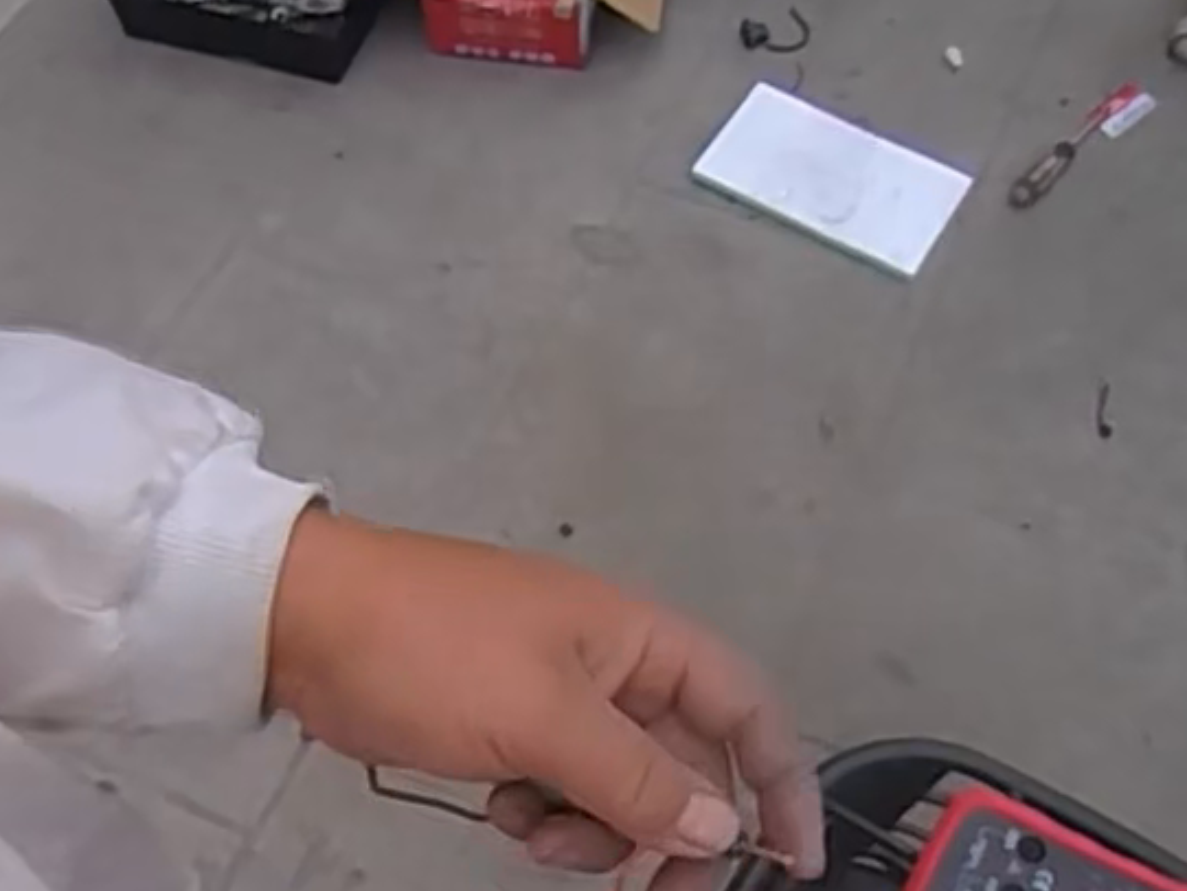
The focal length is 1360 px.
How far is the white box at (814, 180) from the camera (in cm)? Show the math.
Endpoints: (721, 126), (945, 229)
True span: about 30.8 cm
Apparent span = sqrt((945 - 721)^2 + (229 - 126)^2) = 247 px
Distance = focal length * true span / apparent span = 1360 * 30.8 / 247 = 169.6 cm
